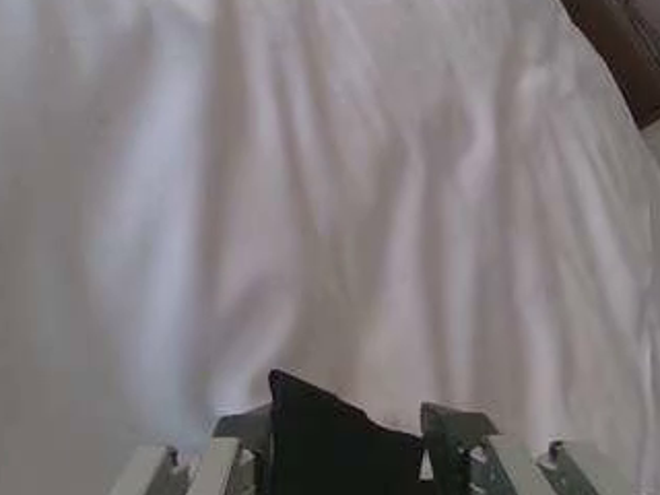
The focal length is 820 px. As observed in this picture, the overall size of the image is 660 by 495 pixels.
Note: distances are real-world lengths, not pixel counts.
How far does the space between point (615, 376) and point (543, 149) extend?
28.8 centimetres

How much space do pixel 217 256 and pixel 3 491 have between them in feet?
0.337

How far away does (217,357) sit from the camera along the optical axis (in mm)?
226

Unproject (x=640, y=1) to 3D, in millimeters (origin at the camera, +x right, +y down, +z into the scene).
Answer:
(1039, -827, 2739)

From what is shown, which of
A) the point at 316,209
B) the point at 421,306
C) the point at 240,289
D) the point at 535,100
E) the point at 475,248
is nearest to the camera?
the point at 240,289

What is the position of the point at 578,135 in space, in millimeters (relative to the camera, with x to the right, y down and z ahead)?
(265, -120, 875)

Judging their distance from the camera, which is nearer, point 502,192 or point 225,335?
point 225,335

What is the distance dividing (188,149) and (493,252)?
255 millimetres

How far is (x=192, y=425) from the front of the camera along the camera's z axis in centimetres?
20.9

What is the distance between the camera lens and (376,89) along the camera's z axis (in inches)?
17.22

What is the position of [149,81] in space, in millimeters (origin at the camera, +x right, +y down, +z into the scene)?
(-57, -53, 256)

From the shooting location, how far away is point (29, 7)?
227 mm

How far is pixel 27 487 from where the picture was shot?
6.44 inches

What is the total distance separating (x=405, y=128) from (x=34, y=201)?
0.273 metres

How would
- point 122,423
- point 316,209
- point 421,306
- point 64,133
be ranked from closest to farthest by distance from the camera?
point 122,423
point 64,133
point 316,209
point 421,306

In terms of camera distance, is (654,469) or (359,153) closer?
(359,153)

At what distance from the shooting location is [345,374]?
282mm

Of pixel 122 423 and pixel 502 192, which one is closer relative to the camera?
pixel 122 423

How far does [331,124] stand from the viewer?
371 mm

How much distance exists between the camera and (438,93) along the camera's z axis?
1.745 feet

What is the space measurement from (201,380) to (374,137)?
0.213 metres

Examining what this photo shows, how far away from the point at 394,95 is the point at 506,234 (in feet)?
0.393

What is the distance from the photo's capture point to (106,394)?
7.53 inches
